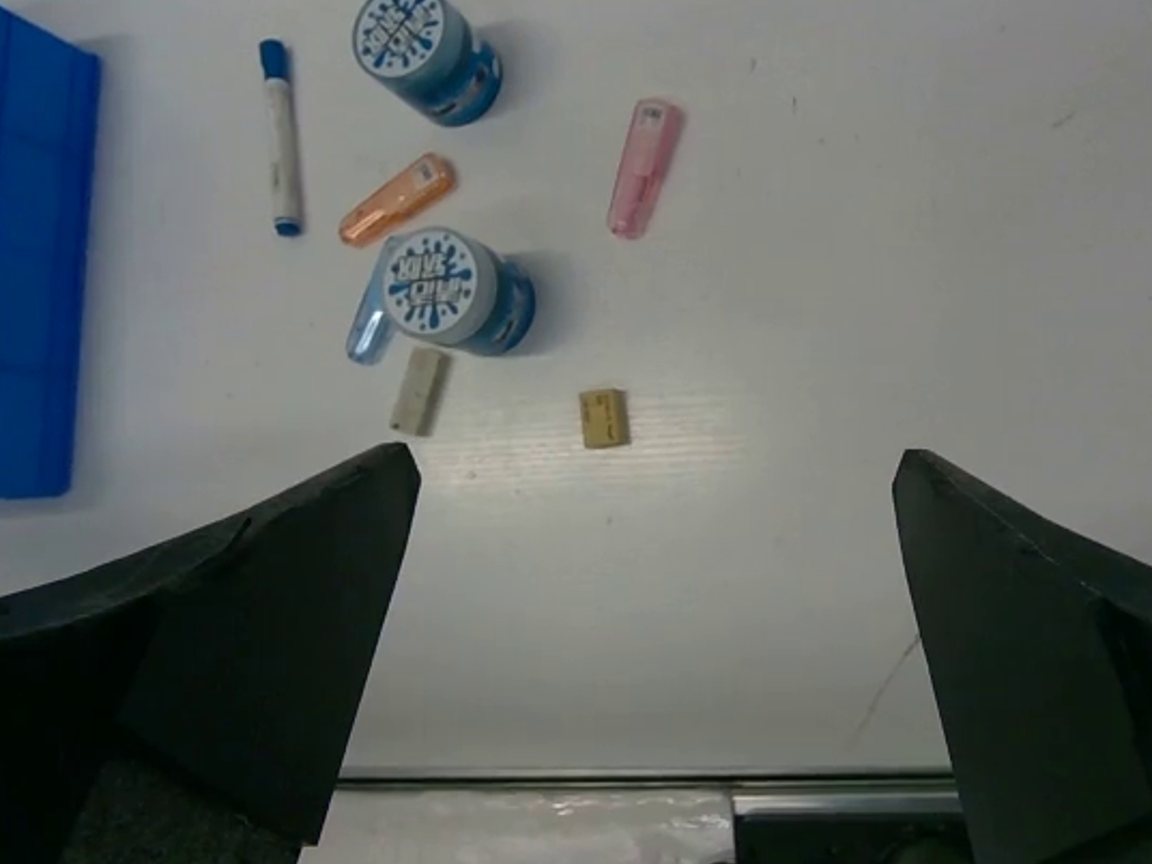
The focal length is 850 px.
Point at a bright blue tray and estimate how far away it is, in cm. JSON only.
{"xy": [35, 84], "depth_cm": 60.3}
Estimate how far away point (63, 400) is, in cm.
59.7
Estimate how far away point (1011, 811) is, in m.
0.10
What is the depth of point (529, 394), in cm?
51.2
